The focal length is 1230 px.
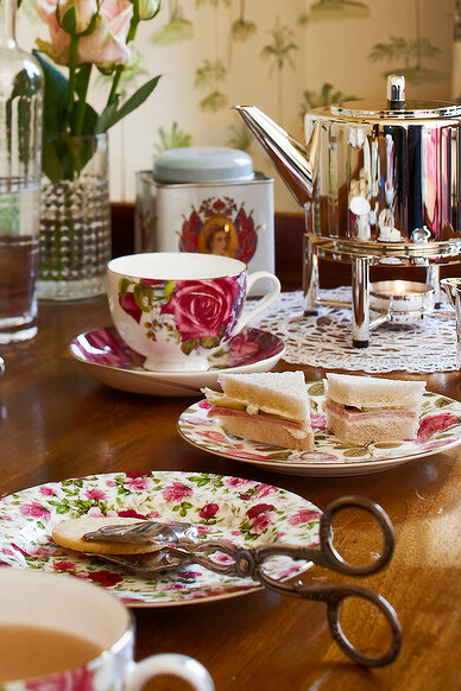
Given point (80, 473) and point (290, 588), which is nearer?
point (290, 588)

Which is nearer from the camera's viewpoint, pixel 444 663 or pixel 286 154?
pixel 444 663

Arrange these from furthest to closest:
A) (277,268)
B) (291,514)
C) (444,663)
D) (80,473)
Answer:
(277,268), (80,473), (291,514), (444,663)

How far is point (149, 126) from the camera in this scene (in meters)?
1.95

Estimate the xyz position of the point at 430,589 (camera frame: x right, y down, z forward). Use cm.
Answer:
(11, 13, 67)

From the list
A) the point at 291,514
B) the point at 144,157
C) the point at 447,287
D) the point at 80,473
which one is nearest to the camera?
the point at 291,514

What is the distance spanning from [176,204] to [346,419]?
0.53 metres

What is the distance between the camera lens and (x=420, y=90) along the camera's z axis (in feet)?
8.19

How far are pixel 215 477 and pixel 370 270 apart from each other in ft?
2.02

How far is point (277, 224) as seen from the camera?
1.46 m

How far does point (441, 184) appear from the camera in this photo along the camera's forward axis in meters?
1.11

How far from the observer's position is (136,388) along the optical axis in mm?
1020

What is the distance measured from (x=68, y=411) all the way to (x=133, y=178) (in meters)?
0.98

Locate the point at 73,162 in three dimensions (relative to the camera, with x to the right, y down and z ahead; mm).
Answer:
(-165, -193, 1284)

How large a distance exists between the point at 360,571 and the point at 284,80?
195 centimetres

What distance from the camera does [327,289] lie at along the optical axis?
4.59 ft

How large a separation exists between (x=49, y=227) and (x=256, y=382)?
1.72ft

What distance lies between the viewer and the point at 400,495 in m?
0.81

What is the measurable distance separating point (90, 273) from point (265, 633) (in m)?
0.79

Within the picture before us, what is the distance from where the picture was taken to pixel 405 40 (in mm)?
2486

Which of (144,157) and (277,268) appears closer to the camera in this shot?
(277,268)

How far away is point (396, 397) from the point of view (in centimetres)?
85

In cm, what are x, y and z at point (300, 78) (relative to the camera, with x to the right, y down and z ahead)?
(14, -55, 252)
